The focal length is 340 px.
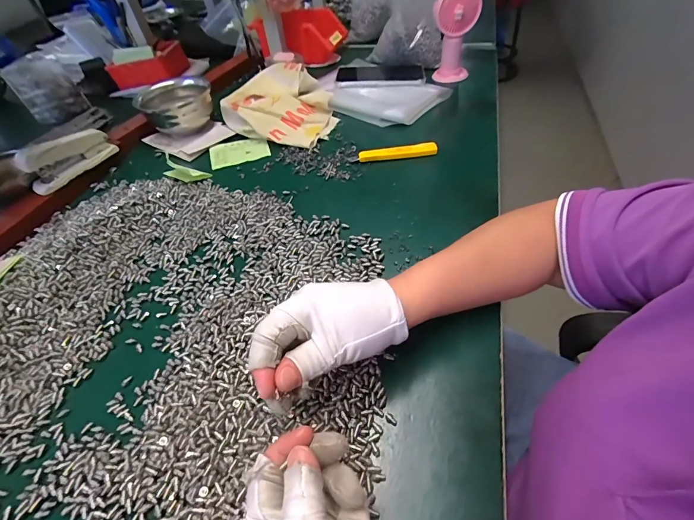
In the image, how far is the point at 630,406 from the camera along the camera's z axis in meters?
0.226

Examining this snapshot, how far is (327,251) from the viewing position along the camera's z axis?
399 mm

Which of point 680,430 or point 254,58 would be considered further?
point 254,58

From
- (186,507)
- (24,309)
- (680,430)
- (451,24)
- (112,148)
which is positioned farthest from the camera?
(451,24)

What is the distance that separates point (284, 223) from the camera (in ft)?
1.440

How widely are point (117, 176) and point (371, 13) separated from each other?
2.229 ft

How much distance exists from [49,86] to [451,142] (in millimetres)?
780

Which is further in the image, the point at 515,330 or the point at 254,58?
the point at 254,58

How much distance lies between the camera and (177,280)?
0.395m

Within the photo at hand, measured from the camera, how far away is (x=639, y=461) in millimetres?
204

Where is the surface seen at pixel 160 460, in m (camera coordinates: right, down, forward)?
(-0.144, 0.155, 0.265)

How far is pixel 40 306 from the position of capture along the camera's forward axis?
37.0cm

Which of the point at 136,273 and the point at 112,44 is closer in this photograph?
the point at 136,273

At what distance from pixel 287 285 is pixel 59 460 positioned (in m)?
0.236

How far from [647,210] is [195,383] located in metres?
0.391

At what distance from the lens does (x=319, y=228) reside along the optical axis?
0.425 m

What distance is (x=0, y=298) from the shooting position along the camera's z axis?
364 mm

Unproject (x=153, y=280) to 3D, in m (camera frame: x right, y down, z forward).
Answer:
(-0.224, 0.024, 0.399)

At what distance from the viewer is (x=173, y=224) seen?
0.457 meters

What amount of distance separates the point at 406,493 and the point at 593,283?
23.0 centimetres

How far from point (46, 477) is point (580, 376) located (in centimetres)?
44.4

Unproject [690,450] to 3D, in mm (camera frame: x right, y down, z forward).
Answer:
(184, 102, 184)

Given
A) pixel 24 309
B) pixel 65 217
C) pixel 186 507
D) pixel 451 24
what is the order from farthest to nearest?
pixel 451 24 → pixel 65 217 → pixel 24 309 → pixel 186 507
